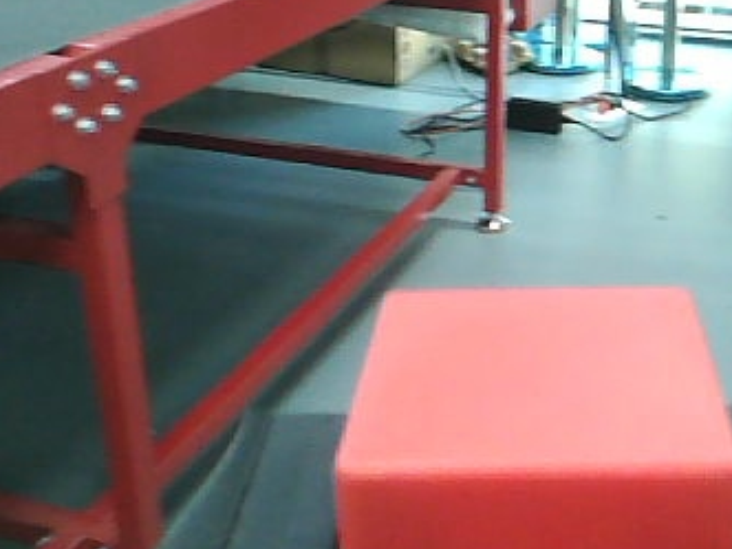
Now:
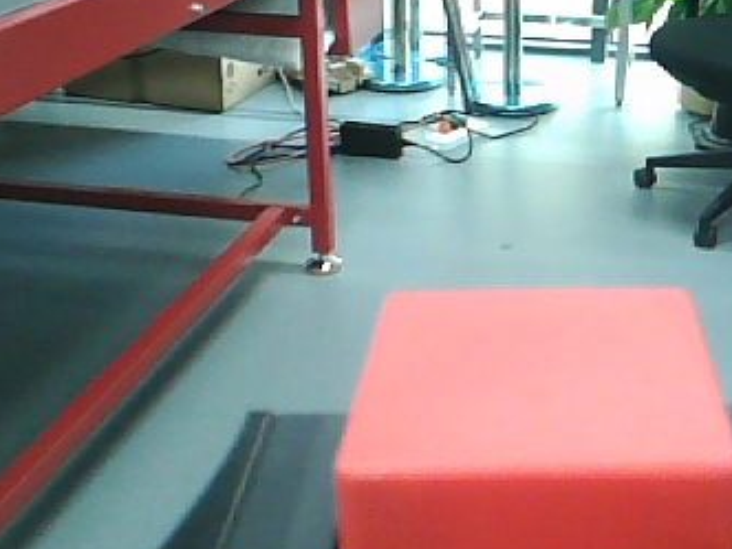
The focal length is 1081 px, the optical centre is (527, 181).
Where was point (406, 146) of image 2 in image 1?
[566, 123]
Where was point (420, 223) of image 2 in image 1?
[580, 192]
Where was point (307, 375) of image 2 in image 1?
hidden
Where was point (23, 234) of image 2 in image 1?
[229, 182]
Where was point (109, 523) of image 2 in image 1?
hidden
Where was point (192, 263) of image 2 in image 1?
[376, 215]
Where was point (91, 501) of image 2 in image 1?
[296, 404]
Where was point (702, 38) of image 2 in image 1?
out of view
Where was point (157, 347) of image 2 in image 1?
[352, 279]
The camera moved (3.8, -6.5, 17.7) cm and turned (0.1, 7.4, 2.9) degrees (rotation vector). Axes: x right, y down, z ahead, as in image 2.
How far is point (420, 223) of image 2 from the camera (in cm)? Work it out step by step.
Same point in image 1: (580, 192)
Lens distortion: small
With the camera's turn undone = (580, 192) rotated by (-0.1, -7.4, -2.9) degrees = (441, 195)
Shift in y = 195 - 223 = -28 px
Pixels from centre = 195 - 181 = 14 px
Depth = (focal length * move down - pixels from centre * move ahead) / shift = (1081 * (-6.5) - 14 * 17.7) / (-28) = (-7026.5 - 247.8) / (-28) = -7274.3 / (-28) = 259.8 cm
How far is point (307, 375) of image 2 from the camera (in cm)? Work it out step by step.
Same point in image 1: hidden, so can't triangulate
Estimated depth: about 198.0 cm
